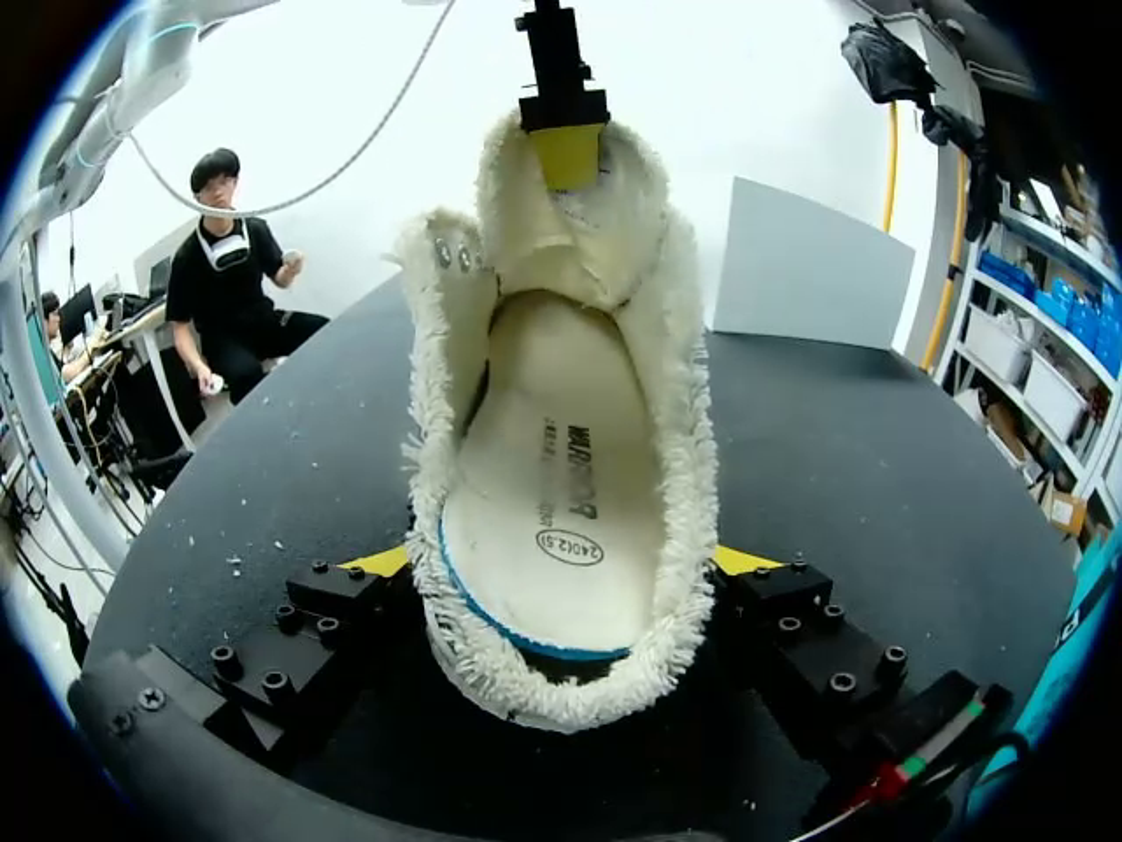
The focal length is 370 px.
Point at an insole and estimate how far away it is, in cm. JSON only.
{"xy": [551, 530], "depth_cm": 8.9}
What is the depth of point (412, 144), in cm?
109.7
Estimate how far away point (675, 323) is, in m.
0.09
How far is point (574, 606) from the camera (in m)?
0.07
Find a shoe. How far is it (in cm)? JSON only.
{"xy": [563, 451], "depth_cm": 12.2}
